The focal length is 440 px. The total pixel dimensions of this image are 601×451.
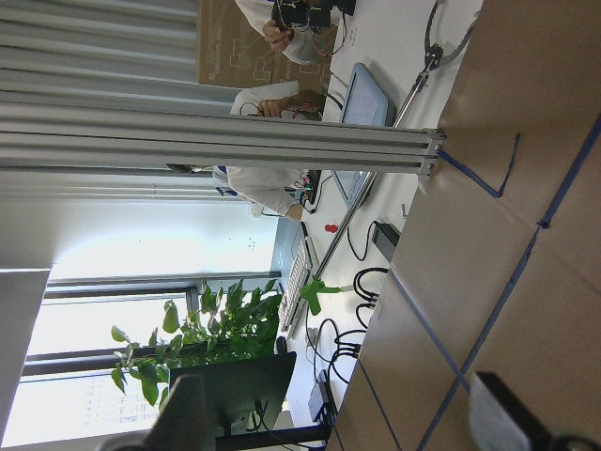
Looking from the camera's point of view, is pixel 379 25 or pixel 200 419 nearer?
pixel 200 419

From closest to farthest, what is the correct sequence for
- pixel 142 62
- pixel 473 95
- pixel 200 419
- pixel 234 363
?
pixel 200 419 < pixel 473 95 < pixel 234 363 < pixel 142 62

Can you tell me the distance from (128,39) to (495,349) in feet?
10.573

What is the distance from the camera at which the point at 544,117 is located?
477mm

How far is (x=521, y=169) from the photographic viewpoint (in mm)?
507

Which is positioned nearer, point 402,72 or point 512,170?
point 512,170

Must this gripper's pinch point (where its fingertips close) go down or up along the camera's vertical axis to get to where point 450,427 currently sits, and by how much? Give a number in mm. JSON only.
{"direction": "down", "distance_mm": 236}

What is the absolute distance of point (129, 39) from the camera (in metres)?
3.034

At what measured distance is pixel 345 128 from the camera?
0.588m

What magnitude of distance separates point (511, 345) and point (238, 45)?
2682mm

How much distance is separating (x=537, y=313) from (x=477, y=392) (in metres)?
0.407

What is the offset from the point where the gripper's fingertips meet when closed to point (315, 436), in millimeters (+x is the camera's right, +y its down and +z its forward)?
(25, 517, 1029)

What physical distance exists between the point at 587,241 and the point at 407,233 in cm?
32.4

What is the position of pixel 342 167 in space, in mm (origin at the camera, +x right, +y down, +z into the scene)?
(56, -81, 611)

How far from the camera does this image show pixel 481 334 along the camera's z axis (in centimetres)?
57.3

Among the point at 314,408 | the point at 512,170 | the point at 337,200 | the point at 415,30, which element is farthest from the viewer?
the point at 314,408

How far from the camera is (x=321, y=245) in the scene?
1.317 m

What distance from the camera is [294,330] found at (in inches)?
61.76

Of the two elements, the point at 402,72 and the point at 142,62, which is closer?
the point at 402,72

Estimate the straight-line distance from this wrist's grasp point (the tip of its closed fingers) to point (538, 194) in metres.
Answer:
0.420

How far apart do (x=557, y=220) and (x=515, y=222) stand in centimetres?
5.7

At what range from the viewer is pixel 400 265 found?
758 millimetres

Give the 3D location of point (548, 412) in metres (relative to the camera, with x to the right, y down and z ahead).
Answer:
(0.268, 0.203, 0.472)

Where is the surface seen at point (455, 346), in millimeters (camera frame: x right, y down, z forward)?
(218, 171, 620)

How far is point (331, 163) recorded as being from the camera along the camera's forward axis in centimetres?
60.3

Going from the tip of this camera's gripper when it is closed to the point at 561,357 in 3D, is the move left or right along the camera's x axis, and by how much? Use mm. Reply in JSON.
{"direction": "right", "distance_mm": 260}

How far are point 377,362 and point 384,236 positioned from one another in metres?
0.251
